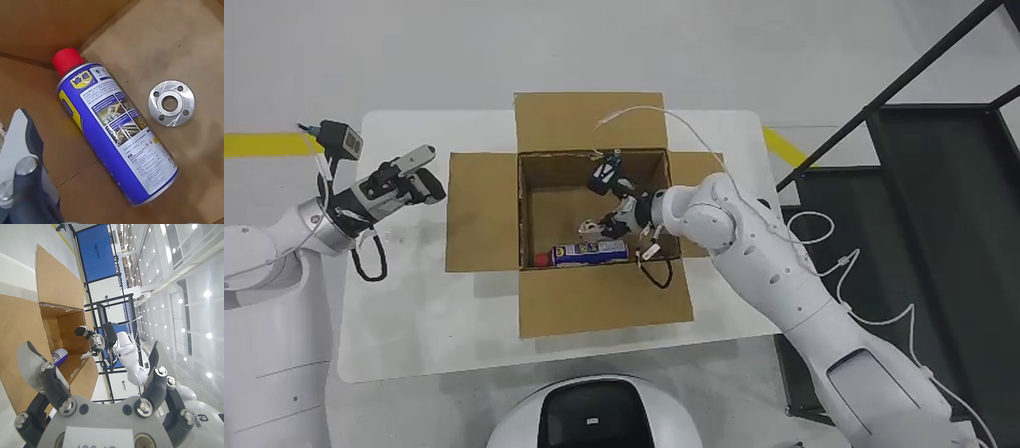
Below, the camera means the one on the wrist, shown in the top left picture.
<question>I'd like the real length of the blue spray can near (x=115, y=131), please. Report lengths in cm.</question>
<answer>19.3 centimeters.</answer>
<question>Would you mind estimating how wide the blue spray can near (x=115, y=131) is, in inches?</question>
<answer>2.5 inches.</answer>
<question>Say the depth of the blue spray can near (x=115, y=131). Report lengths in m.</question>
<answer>0.217 meters.</answer>
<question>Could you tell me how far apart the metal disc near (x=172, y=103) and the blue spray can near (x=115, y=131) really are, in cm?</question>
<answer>8.5 centimeters.</answer>
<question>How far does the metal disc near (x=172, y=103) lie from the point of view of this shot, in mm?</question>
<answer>264 millimeters.</answer>
